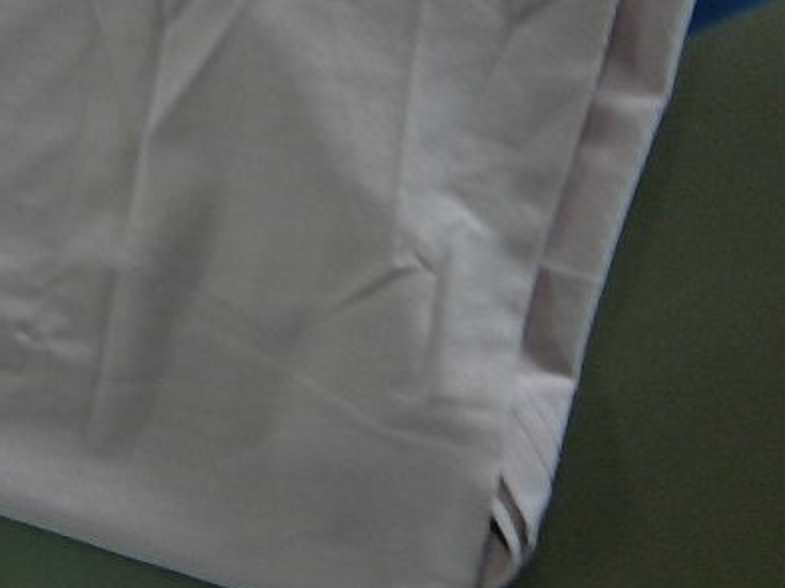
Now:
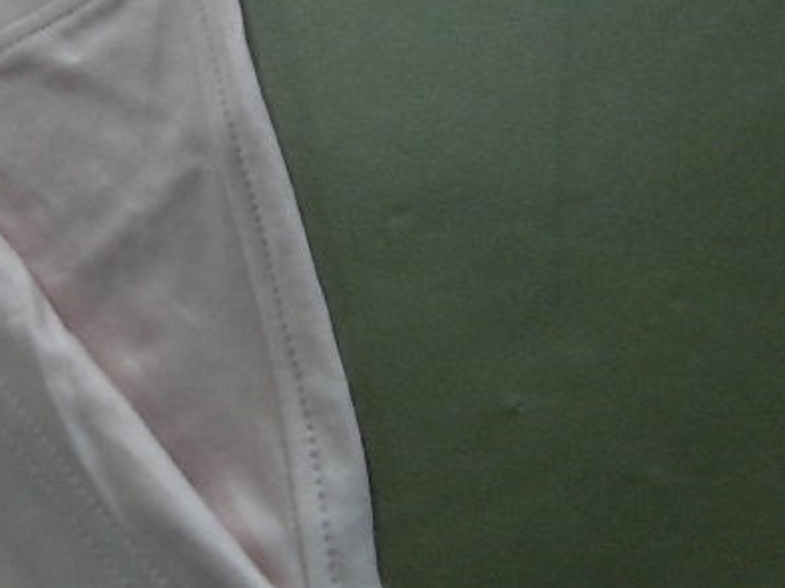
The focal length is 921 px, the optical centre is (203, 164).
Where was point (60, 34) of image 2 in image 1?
out of view
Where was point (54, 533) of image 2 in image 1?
out of view
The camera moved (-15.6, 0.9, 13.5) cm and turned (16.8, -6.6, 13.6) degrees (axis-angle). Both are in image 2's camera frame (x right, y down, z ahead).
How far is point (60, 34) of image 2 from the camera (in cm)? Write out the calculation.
Same point in image 1: out of view, so can't triangulate
Estimated depth ≈ 18.1 cm
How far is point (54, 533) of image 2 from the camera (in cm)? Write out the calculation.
Same point in image 1: out of view, so can't triangulate
Estimated depth ≈ 16.6 cm
